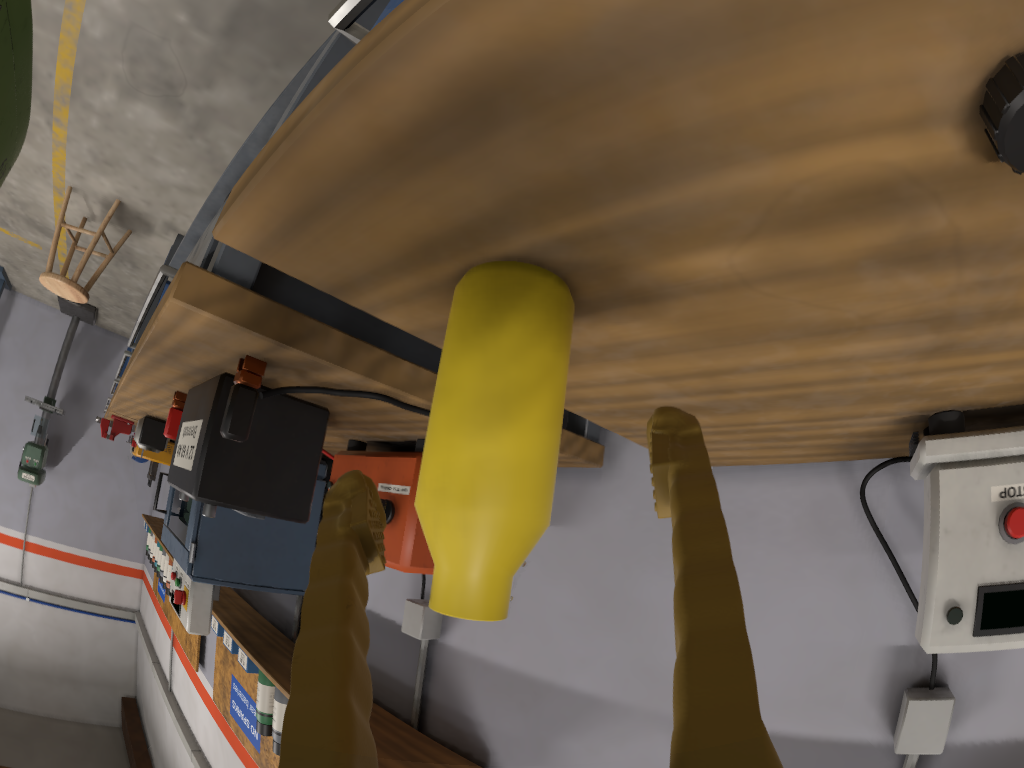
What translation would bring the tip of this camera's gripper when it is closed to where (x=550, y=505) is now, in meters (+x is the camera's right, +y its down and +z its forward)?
(0.018, 0.025, 0.050)

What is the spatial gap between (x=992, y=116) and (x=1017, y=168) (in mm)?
21

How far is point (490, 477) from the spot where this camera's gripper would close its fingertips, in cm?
3.4

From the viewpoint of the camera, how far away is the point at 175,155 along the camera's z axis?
135.8 centimetres

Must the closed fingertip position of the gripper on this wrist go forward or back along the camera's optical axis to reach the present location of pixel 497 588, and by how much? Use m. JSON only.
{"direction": "forward", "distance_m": 0.035}

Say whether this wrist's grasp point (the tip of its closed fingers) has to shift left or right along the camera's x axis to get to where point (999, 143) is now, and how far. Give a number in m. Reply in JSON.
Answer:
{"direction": "right", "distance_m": 0.148}

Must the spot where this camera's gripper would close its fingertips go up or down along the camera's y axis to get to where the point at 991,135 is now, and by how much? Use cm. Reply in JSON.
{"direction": "up", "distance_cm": 10.7}

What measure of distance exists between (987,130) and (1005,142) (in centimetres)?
1.5

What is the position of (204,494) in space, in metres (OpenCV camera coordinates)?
(-0.382, 0.137, 0.511)

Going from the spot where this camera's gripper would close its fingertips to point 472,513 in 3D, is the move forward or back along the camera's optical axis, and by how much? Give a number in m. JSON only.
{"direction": "forward", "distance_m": 0.027}

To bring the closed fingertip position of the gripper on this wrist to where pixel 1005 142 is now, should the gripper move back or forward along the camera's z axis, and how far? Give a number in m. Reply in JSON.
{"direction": "back", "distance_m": 0.093}

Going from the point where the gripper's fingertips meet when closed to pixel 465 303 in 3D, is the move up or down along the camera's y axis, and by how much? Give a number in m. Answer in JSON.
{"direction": "up", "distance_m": 0.071}

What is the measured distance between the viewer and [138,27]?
80.0cm

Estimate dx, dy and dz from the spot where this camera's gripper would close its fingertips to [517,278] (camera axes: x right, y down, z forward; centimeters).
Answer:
(0.3, -8.2, 6.0)

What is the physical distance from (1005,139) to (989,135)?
0.014 meters

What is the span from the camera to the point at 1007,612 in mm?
217

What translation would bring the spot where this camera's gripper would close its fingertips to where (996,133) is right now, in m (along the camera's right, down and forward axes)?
(0.144, -0.106, -0.092)

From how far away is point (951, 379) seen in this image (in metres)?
0.265

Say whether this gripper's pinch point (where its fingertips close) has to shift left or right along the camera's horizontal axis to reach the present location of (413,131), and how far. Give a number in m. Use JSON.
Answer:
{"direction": "left", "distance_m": 0.036}

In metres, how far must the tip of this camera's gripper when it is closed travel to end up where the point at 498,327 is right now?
0.078
